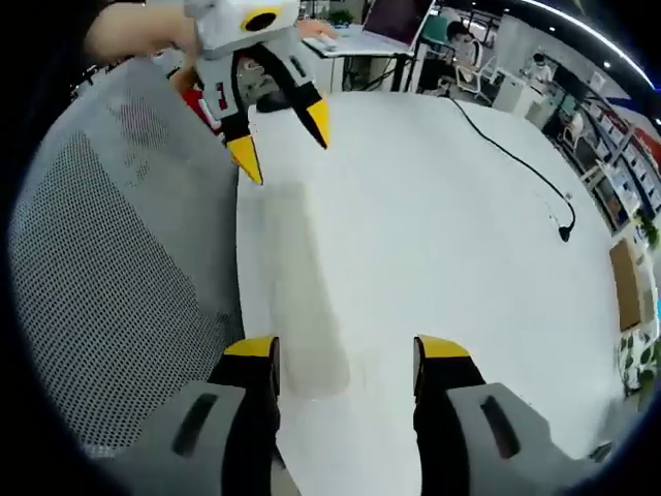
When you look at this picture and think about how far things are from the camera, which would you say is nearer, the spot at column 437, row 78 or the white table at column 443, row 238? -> the white table at column 443, row 238
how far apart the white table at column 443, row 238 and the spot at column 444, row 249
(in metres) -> 0.017 m
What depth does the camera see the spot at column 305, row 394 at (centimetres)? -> 17.5 cm
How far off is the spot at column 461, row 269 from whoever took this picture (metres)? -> 0.249 m
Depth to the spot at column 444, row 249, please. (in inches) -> 10.4 in
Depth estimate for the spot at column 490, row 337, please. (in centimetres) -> 20.4 cm
